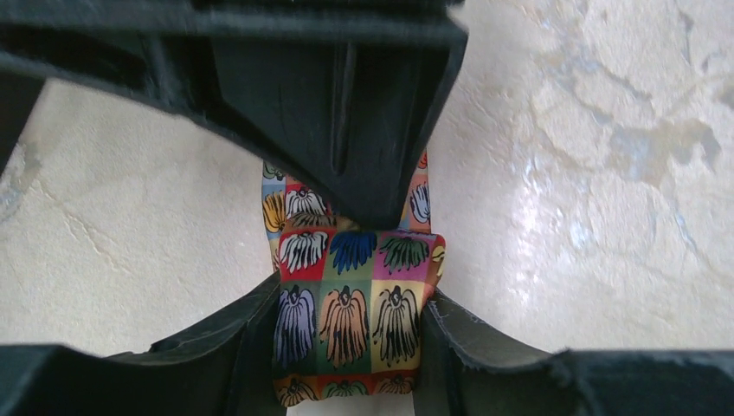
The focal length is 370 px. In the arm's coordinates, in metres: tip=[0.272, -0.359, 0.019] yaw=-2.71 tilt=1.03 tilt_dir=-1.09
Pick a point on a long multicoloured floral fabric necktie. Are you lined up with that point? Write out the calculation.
Long multicoloured floral fabric necktie: pixel (360, 275)
Where the gripper would land if lowered vertically: (353, 271)
Error right in the picture ≈ 0.007 m
Error up in the picture ≈ -0.002 m
Picture right, in the arm's axes = (cos(yaw), sin(yaw)) = (cos(-2.71), sin(-2.71)) = (-0.908, -0.418)
Picture up, in the arm's axes = (-sin(yaw), cos(yaw)) = (0.418, -0.908)
Move = error right × picture right + error up × picture up = 0.007 × (-0.908, -0.418) + (-0.002) × (0.418, -0.908) = (-0.007, -0.001) m
Target = tip + move = (0.272, -0.359) + (-0.007, -0.001) = (0.265, -0.360) m
Length of the move = √((-0.007)² + (-0.001)²) = 0.007 m
Lined up (within 0.02 m)? 0.007 < 0.02, so yes
